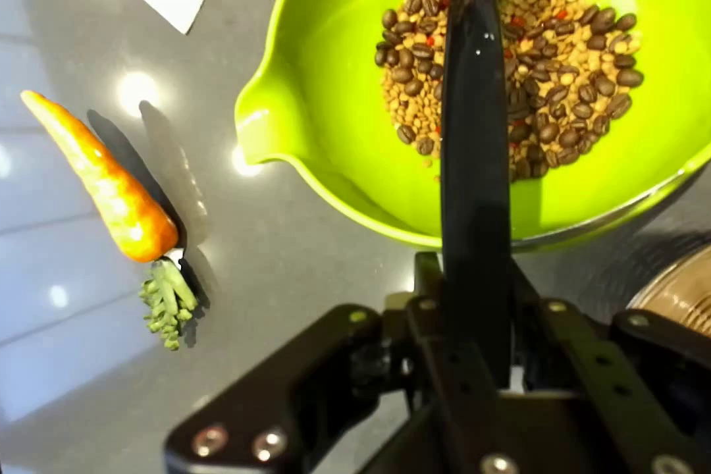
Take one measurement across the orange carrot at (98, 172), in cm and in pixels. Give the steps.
Real size ~ 13.4 cm
Endpoints: (38, 93), (161, 255)
Size in the image = sqrt((161 - 38)**2 + (255 - 93)**2) = 203 px
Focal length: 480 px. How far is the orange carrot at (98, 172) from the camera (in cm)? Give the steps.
Distance = focal length * real size / size in the image = 480 * 13.4 / 203 = 31.7 cm
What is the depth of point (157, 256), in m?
0.352
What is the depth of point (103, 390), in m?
0.451
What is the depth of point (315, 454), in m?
0.098
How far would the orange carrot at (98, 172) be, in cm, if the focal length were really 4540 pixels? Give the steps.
Distance = focal length * real size / size in the image = 4540 * 13.4 / 203 = 299.7 cm
